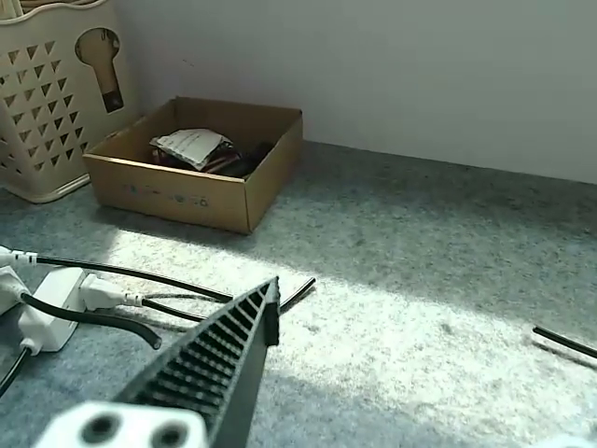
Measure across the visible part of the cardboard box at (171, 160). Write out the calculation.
True size ≈ 17.8 cm
Opposite edges: (90, 152), (290, 173)
Size in the image = √((290 - 90)² + (173 - 152)²) = 201 px
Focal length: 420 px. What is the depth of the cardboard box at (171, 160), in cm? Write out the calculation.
Distance = focal length · true size / size in the image = 420 · 17.8 / 201 = 37.2 cm
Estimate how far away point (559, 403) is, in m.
0.222
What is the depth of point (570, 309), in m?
0.275
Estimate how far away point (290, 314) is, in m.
0.276
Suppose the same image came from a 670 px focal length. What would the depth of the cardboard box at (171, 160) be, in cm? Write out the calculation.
Distance = focal length · true size / size in the image = 670 · 17.8 / 201 = 59.3 cm
